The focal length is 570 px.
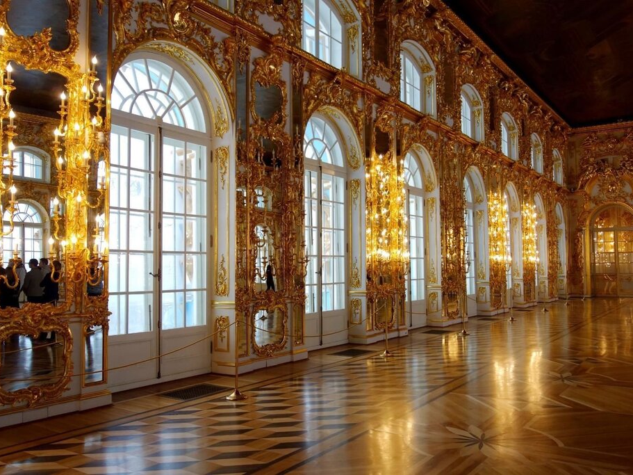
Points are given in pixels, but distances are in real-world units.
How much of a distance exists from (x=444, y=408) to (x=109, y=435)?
10.4 ft

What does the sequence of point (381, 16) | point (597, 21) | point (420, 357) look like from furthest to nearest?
point (597, 21) → point (381, 16) → point (420, 357)

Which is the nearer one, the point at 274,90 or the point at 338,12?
the point at 274,90

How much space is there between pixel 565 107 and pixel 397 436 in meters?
21.8

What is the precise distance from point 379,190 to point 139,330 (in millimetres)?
5830

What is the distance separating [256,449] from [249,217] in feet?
13.3

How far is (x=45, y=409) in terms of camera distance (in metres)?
5.47

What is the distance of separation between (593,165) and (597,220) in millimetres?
2387

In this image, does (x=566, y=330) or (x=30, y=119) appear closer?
(x=30, y=119)

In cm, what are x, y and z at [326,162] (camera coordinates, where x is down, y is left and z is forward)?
(-136, -19, 1042)

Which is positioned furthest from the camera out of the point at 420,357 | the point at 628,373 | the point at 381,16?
the point at 381,16

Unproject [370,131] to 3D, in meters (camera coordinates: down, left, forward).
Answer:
(-2.02, -1.02, 11.00)

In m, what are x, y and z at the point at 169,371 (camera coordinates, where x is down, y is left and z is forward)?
(1.69, 1.86, 7.28)

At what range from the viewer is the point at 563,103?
22705 mm

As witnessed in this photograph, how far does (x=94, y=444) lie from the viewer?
466 centimetres

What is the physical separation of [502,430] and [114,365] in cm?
423

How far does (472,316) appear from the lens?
52.8ft

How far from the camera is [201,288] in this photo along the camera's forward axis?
25.7ft

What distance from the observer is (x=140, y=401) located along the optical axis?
20.3 feet

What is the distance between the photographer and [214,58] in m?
7.58

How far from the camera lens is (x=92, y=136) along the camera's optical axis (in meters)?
5.94

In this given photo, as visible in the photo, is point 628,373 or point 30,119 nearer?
point 30,119

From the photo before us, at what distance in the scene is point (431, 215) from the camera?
1384 cm
